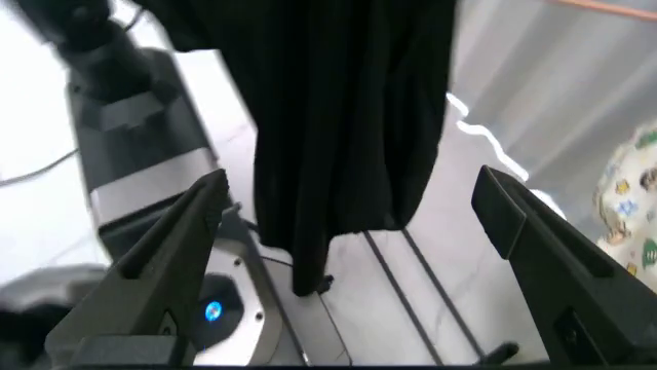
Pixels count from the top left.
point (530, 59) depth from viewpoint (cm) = 133
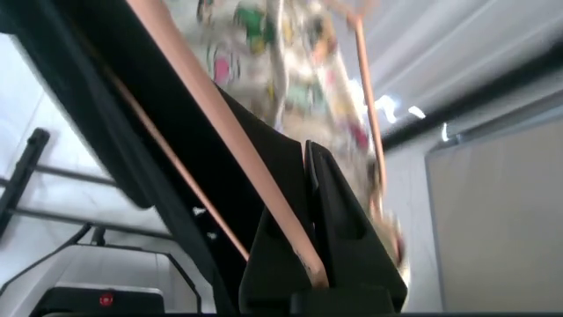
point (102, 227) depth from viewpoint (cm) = 95
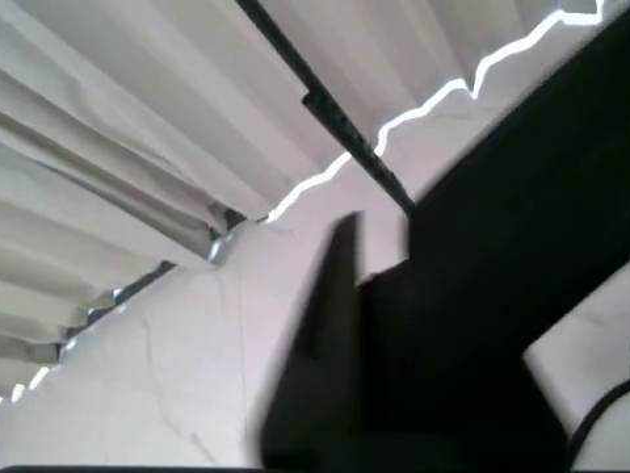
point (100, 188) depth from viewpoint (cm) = 153
